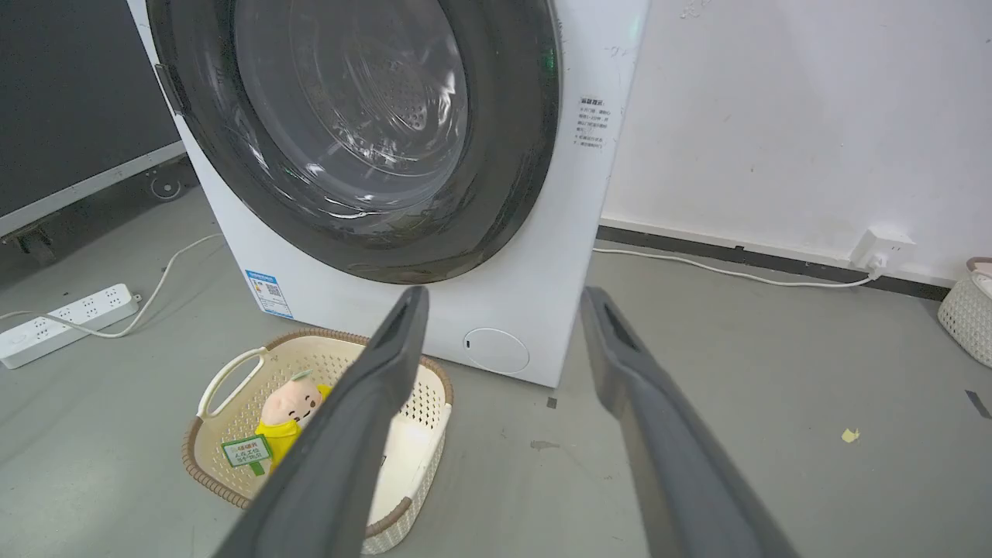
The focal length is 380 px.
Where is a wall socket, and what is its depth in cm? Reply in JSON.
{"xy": [883, 242], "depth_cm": 81.2}
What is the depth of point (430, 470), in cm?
47.3
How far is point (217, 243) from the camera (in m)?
1.004
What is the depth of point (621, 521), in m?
0.521
